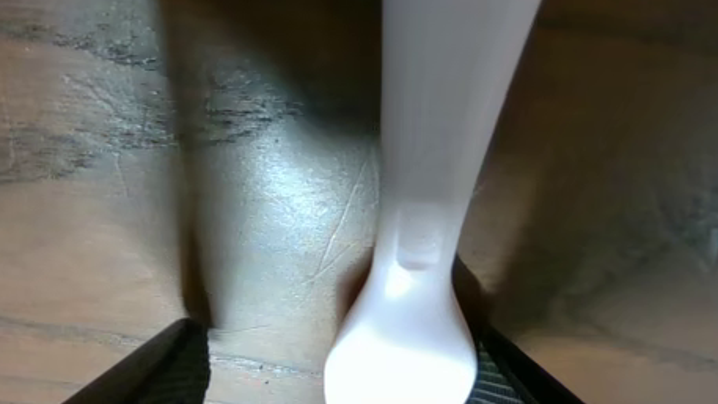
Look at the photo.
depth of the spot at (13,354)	107 millimeters
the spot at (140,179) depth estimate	76 millimeters
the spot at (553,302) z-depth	93 millimeters
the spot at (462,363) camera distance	89 millimeters
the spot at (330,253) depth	86 millimeters
